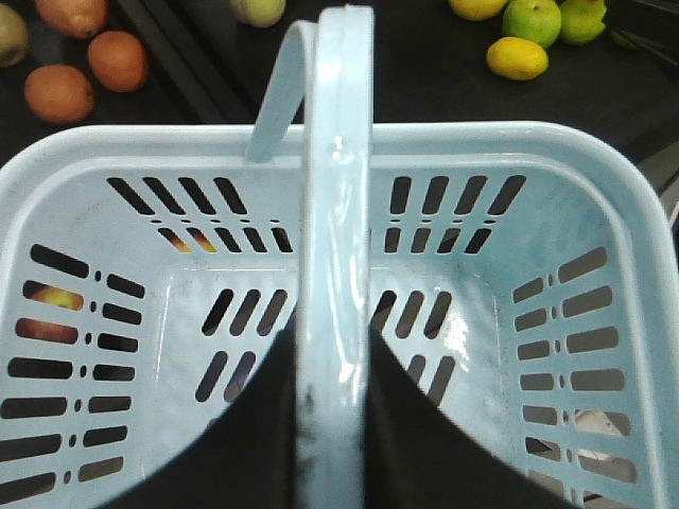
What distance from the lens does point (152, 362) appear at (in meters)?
0.323

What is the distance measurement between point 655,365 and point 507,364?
128 mm

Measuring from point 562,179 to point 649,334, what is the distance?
67mm

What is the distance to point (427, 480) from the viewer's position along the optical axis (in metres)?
0.062

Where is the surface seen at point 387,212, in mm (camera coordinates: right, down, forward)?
(31, -10, 272)

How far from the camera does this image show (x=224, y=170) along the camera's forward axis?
0.757 feet

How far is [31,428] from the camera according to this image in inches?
8.96

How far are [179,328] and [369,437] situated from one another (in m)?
0.271

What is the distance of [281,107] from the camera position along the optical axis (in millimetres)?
182

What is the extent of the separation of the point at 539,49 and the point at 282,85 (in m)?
0.658

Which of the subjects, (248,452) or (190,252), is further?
(190,252)

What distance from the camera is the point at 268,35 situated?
2.571ft

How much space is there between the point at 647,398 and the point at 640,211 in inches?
2.63

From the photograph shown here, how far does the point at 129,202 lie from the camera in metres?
0.273

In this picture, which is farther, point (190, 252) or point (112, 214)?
point (190, 252)

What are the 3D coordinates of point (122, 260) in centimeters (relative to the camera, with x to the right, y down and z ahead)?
(-11.5, 1.6, 29.6)

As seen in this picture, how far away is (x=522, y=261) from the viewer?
28.4 cm

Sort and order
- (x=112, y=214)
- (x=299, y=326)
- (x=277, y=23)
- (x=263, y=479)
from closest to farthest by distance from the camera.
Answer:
1. (x=263, y=479)
2. (x=299, y=326)
3. (x=112, y=214)
4. (x=277, y=23)

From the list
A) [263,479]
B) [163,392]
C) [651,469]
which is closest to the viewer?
[263,479]

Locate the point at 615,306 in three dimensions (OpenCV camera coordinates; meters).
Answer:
(0.112, 0.029, 0.206)

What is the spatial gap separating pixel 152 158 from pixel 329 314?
165mm

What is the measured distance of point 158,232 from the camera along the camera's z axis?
304 millimetres

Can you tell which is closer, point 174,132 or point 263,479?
point 263,479
